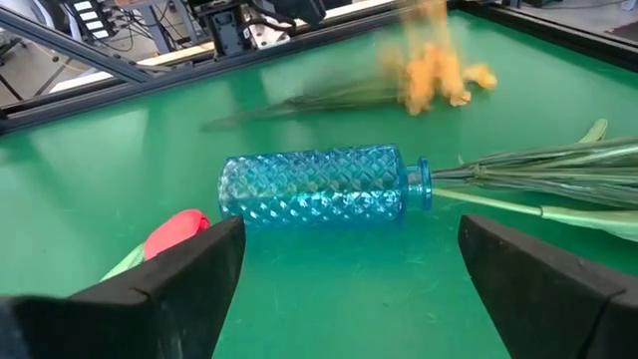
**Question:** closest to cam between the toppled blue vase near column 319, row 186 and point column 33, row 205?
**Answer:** toppled blue vase near column 319, row 186

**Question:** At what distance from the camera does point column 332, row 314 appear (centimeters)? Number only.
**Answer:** 18.5

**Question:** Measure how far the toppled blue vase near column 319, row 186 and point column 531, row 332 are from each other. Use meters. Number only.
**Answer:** 0.143

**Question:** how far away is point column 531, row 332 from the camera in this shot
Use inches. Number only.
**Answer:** 3.0

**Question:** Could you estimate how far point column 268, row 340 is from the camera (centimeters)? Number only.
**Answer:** 18.0

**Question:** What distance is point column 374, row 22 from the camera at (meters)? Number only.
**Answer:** 0.513

